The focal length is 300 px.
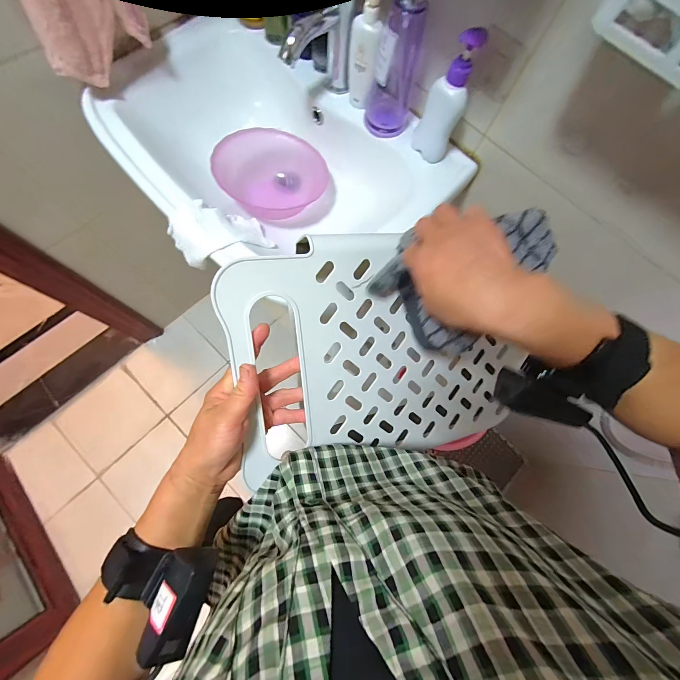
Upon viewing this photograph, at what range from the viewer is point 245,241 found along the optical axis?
1.530ft

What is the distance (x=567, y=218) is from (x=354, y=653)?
0.61m

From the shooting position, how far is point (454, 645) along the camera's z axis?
13.6 centimetres

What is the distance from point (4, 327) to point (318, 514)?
5.523 feet

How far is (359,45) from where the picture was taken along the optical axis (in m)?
0.45

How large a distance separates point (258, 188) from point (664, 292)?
71.1 centimetres

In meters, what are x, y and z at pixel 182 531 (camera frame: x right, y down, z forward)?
(-0.127, 0.155, 0.241)

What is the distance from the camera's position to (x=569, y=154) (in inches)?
16.39

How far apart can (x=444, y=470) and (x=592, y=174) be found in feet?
1.53

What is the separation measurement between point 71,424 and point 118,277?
0.67m

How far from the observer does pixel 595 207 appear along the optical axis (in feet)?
1.49

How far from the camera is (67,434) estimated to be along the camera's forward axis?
3.655 feet

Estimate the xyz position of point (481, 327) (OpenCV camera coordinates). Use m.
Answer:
(0.102, -0.009, 0.215)

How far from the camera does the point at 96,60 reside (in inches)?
17.27

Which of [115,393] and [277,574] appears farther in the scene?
[115,393]

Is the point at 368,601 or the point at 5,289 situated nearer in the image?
the point at 368,601

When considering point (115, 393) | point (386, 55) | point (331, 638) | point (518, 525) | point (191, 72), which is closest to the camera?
point (331, 638)

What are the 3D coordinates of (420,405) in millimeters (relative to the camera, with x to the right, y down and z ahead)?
(96, 78, 356)

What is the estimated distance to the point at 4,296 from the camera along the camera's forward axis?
3.926 feet

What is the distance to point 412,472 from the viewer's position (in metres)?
0.27

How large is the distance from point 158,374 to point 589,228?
136.4 centimetres

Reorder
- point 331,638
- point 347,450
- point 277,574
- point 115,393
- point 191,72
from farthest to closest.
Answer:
point 115,393 → point 191,72 → point 347,450 → point 277,574 → point 331,638

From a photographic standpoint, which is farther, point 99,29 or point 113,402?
point 113,402
